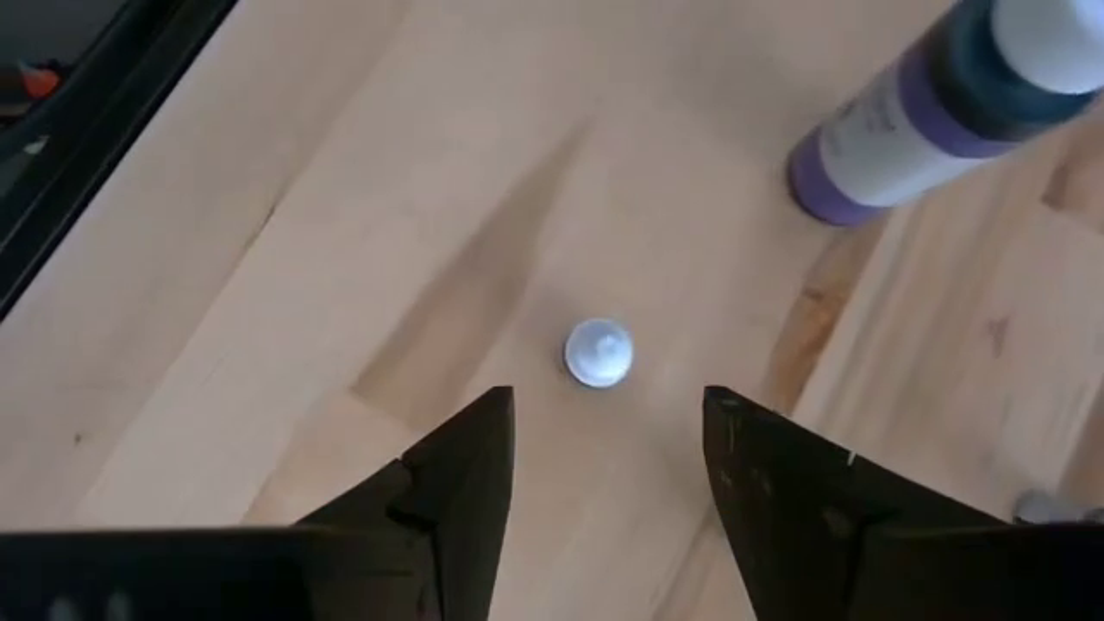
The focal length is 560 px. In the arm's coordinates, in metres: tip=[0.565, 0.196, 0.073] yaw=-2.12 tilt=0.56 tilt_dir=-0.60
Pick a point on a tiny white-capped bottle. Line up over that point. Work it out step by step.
Tiny white-capped bottle: at (601, 352)
Spot straight below the gripper: (589, 414)
Offset right in the image ≈ 0.001 m
Offset up in the image ≈ 0.014 m
Image right, in the arm's axes = (cos(yaw), sin(yaw)) = (cos(-2.12), sin(-2.12)) = (-0.522, -0.853)
Image up, in the arm's axes = (-sin(yaw), cos(yaw)) = (0.853, -0.522)
Move = offset right * image right + offset up * image up = 0.001 * (-0.522, -0.853) + 0.014 * (0.853, -0.522) = (0.011, -0.008) m
Goal = tip + move = (0.565, 0.196) + (0.011, -0.008) = (0.576, 0.188) m
Distance to move = sqrt(0.011^2 + (-0.008)^2) = 0.014 m
Lined up before the move (within 0.02 m)? 0.014 < 0.02, so yes
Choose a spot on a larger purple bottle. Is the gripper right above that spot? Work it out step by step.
Larger purple bottle: at (915, 121)
Spot straight below the gripper: (589, 414)
Offset right in the image ≈ 0.072 m
Offset up in the image ≈ 0.065 m
Image right, in the arm's axes = (cos(yaw), sin(yaw)) = (cos(-2.12), sin(-2.12)) = (-0.522, -0.853)
Image up, in the arm's axes = (-sin(yaw), cos(yaw)) = (0.853, -0.522)
Move = offset right * image right + offset up * image up = 0.072 * (-0.522, -0.853) + 0.065 * (0.853, -0.522) = (0.018, -0.095) m
Goal = tip + move = (0.565, 0.196) + (0.018, -0.095) = (0.583, 0.101) m
Distance to move = sqrt(0.018^2 + (-0.095)^2) = 0.097 m
Lined up (within 0.02 m)? 0.097 >= 0.02, so no
